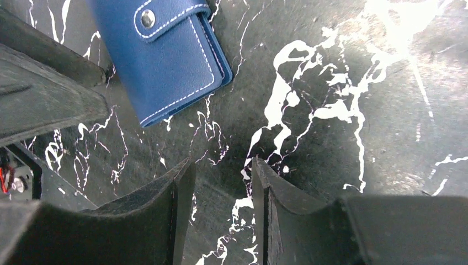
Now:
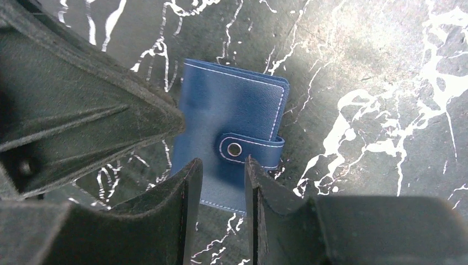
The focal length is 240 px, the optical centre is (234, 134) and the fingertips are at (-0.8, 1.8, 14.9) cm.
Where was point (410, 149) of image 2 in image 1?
[368, 111]
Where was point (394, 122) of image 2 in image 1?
[343, 77]
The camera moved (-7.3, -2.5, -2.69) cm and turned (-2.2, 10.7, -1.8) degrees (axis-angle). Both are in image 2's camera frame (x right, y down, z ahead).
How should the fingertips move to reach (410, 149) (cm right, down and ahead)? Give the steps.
Match in image 1: (368, 111)
Lens distortion: small
Without the rotation = (368, 111) rotated by (2.2, -10.7, 1.8) degrees = (315, 107)
Parallax in x = 315 - 410 = -95 px
Pixels from centre = 315 - 234 = 81 px
Depth = (focal length × move right - pixels from centre × move ahead) / parallax = (240 × (-7.3) - 81 × (-2.69)) / (-95) = (-1752 - (-217.89)) / (-95) = -1534.11 / (-95) = 16.1 cm
Right of the camera ≈ 12.0 cm
Down from the camera ≈ 1.0 cm
From the fingertips = (right, down, depth) - fingertips = (12.0, 1.0, 16.1) - (-0.8, 1.8, 14.9) = (12.8, -0.8, 1.2) cm
If I closed now, would that point be between the fingertips? no
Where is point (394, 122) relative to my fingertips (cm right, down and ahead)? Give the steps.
Match in image 1: (343, 77)
Lens distortion: small
Without the rotation = (343, 77) rotated by (2.2, -10.7, 1.8) degrees = (295, 74)
Parallax in x = 295 - 394 = -99 px
Pixels from centre = 295 - 234 = 61 px
Depth = (focal length × move right - pixels from centre × move ahead) / parallax = (240 × (-7.3) - 61 × (-2.69)) / (-99) = (-1752 - (-164.09)) / (-99) = -1587.91 / (-99) = 16.0 cm
Right of the camera ≈ 10.8 cm
Down from the camera ≈ -0.9 cm
From the fingertips = (right, down, depth) - fingertips = (10.8, -0.9, 16.0) - (-0.8, 1.8, 14.9) = (11.6, -2.7, 1.1) cm
If I closed now, would that point be between the fingertips? no
